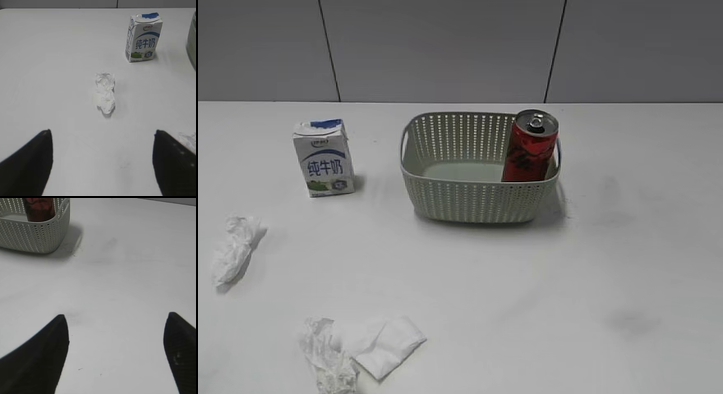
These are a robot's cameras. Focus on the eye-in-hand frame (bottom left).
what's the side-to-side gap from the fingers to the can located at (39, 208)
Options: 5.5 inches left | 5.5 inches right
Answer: 5.5 inches left
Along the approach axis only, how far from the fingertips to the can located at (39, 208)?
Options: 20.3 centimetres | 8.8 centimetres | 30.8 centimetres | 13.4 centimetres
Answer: 30.8 centimetres
